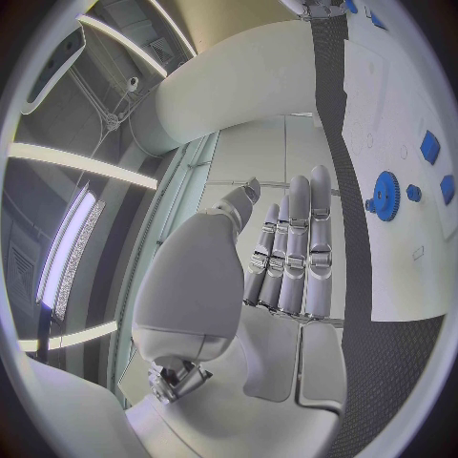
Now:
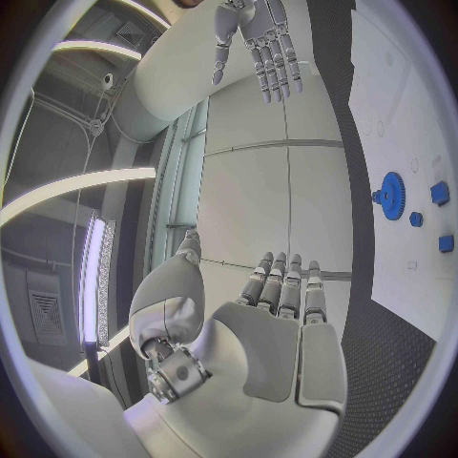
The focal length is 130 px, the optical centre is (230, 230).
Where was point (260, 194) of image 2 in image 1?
[254, 229]
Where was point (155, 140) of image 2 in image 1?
[163, 157]
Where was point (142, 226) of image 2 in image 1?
[133, 233]
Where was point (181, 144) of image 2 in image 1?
[187, 169]
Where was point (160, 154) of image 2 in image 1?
[165, 171]
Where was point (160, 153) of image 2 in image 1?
[166, 170]
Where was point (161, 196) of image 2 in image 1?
[158, 211]
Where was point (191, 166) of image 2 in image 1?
[191, 191]
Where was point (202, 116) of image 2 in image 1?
[210, 149]
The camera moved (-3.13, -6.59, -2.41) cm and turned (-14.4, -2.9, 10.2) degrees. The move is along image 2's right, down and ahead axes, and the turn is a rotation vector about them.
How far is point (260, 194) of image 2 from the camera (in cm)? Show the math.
Same point in image 1: (254, 229)
Lens distortion: too large to triangulate
Depth ≈ 104.3 cm
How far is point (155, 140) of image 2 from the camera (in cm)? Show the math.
Same point in image 1: (163, 157)
Lens distortion: too large to triangulate
Depth ≈ 168.6 cm
